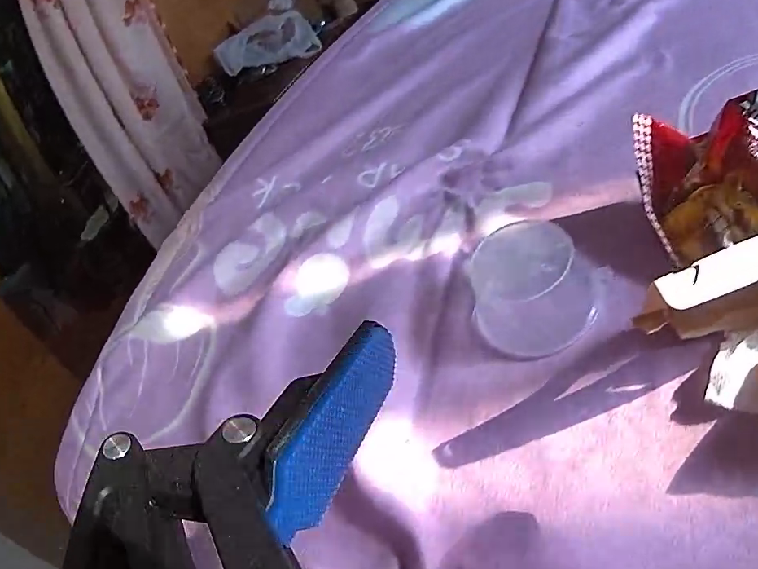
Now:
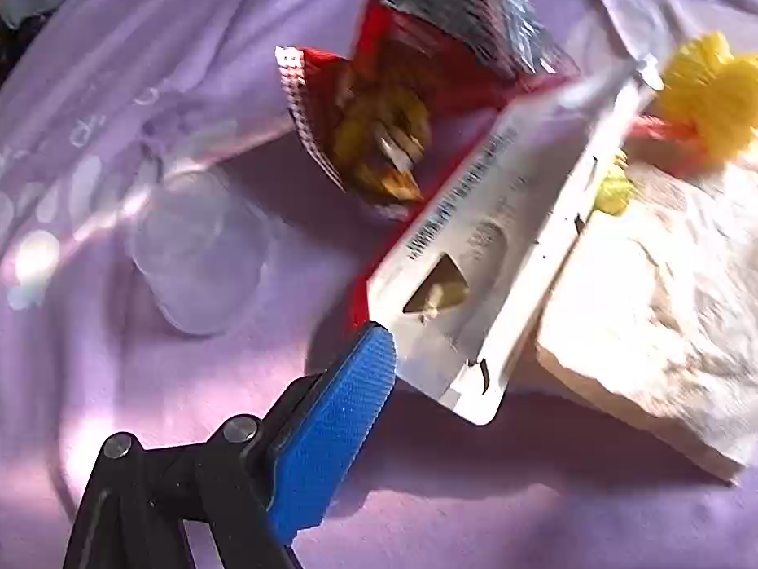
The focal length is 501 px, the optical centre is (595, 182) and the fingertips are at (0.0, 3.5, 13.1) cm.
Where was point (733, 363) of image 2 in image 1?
out of view
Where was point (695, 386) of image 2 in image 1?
out of view
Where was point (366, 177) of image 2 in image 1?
[693, 251]
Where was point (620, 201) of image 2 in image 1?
out of view
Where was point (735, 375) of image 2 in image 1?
out of view
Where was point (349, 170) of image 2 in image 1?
[678, 241]
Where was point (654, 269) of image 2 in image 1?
out of view
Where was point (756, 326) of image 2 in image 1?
out of view
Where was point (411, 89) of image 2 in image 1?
[749, 191]
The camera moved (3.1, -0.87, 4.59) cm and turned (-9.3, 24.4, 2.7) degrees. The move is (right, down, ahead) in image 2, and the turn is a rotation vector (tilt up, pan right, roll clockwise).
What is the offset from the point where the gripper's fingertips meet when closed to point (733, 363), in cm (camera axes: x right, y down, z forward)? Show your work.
Same point in image 1: out of view, so can't triangulate
Depth ≈ 13.0 cm
Right of the camera ≈ 3.9 cm
Down from the camera ≈ 5.0 cm
From the fingertips = (right, down, depth) − fingertips = (3.9, 5.0, 13.0) − (0.0, 3.5, 13.1) = (3.9, 1.5, -0.1) cm
Between the fingers? maybe
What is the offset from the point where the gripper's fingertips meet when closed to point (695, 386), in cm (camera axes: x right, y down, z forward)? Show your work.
Same point in image 1: out of view, so can't triangulate
Depth ≈ 12.1 cm
Right of the camera ≈ 2.6 cm
Down from the camera ≈ 5.3 cm
From the fingertips = (right, down, depth) − fingertips = (2.6, 5.3, 12.1) − (0.0, 3.5, 13.1) = (2.6, 1.8, -1.0) cm
Between the fingers? maybe
